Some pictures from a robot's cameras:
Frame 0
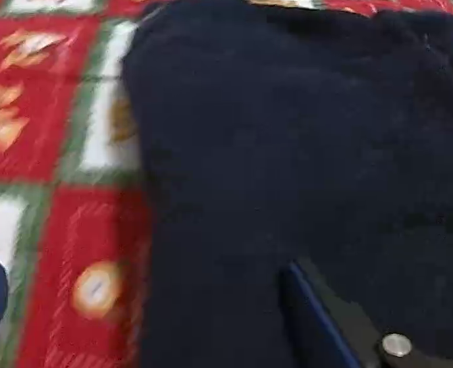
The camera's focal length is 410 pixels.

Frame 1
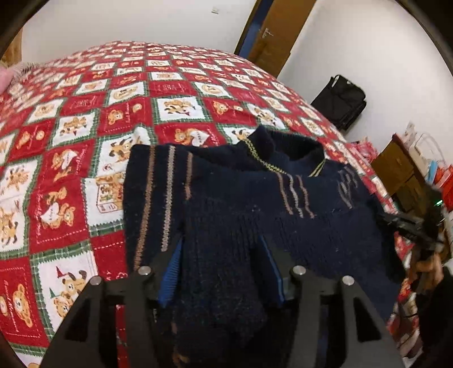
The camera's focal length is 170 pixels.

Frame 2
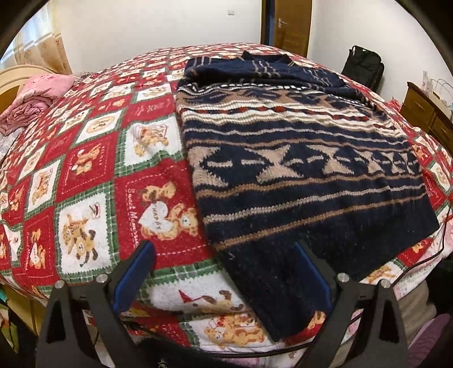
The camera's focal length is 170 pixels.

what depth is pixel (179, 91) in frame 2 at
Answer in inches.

8.5 inches

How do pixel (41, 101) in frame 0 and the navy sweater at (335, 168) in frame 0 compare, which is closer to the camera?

The navy sweater at (335, 168) in frame 0

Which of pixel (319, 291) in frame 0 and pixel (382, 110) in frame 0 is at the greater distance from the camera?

Pixel (382, 110) in frame 0

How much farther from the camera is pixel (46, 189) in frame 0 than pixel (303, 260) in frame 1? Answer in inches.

1.7 inches

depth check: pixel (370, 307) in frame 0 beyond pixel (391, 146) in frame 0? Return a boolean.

False

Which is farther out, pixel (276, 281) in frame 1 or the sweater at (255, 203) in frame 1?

The sweater at (255, 203) in frame 1

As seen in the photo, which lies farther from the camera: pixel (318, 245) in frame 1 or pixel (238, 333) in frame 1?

Pixel (318, 245) in frame 1

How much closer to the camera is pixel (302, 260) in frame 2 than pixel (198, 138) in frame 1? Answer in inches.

5.5 inches

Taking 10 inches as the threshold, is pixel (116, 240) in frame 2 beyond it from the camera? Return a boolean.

False

